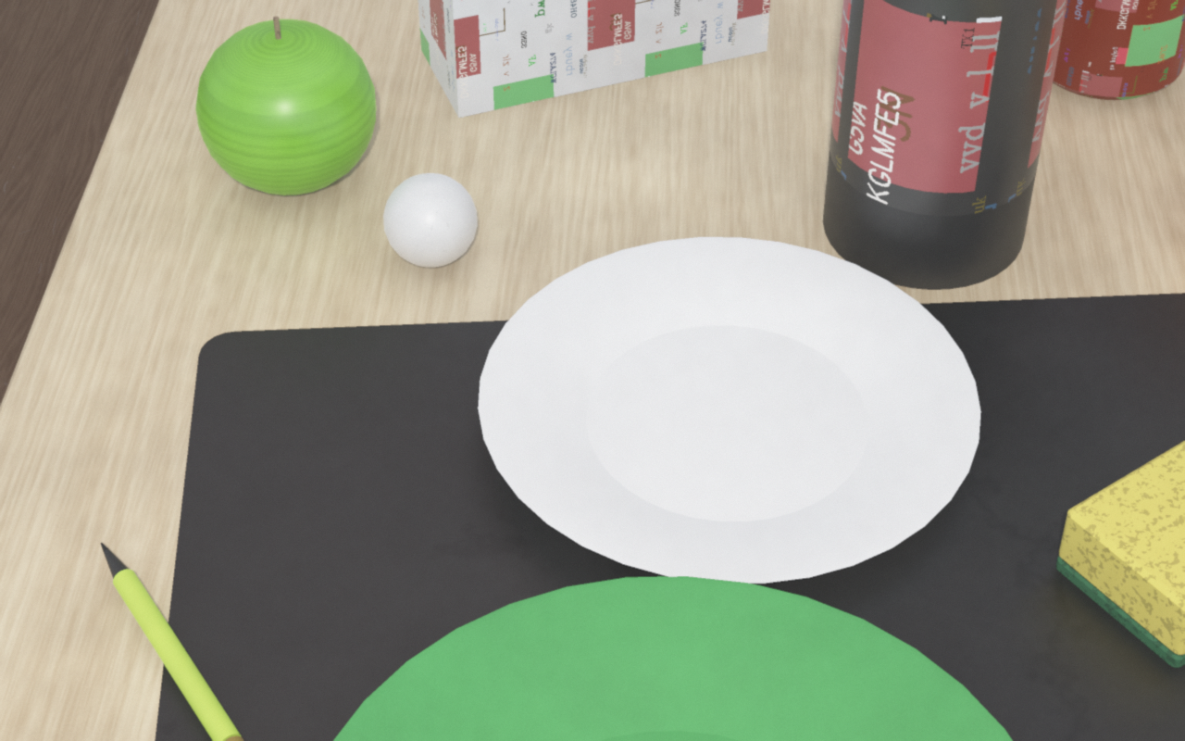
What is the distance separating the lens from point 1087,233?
91.3 cm

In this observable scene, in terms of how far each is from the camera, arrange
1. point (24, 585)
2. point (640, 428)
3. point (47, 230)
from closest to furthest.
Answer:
point (24, 585) → point (640, 428) → point (47, 230)

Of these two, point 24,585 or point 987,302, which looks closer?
point 24,585

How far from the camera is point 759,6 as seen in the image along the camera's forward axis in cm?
99.5

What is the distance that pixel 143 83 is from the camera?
99.6cm

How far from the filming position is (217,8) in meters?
1.043

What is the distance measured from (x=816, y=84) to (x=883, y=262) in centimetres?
14.5

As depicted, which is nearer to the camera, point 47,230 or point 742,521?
point 742,521

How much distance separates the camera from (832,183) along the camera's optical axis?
0.891m

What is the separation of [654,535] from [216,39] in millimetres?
400

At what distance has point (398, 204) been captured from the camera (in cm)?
87.3

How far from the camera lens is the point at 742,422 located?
818 millimetres

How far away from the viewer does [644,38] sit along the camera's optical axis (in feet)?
3.226

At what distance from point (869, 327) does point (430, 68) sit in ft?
0.913

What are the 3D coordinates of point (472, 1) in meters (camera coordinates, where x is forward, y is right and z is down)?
(0.935, -0.054, -0.165)

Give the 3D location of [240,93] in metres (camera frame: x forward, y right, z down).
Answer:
(0.885, -0.149, -0.117)

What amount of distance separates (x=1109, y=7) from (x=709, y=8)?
0.183m
